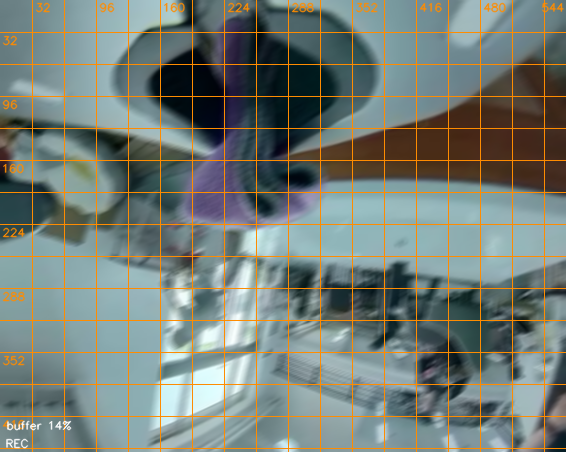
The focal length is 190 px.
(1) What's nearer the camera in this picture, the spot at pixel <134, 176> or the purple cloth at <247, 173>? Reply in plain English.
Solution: The purple cloth at <247, 173>, I think.
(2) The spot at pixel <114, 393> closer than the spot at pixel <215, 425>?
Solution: Yes
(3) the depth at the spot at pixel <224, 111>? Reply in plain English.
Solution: Somewhere near 0.09 meters.
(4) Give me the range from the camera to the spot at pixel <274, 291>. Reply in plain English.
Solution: I'd say 5.08 meters.
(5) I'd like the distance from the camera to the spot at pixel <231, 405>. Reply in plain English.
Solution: 4.09 meters, roughly.
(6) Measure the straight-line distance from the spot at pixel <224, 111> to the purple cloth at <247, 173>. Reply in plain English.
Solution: Straight line: 0.04 meters.
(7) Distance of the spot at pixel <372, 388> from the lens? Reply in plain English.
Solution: That's 4.17 meters.
